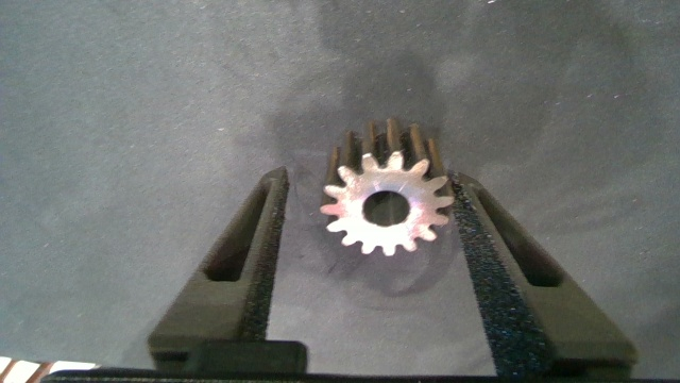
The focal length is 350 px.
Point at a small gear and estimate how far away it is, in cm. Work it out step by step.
Pixel: (390, 179)
Edge pixels: (333, 198), (441, 208)
Apparent size = √((441 - 333)² + (208 - 198)²) = 108 px
Physical size ≈ 3.4 cm
Distance from the camera = focal length × physical size / apparent size = 350 × 3.4 / 108 = 11.0 cm
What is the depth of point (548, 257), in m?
0.086
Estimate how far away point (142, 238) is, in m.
0.160
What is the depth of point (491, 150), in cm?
12.3
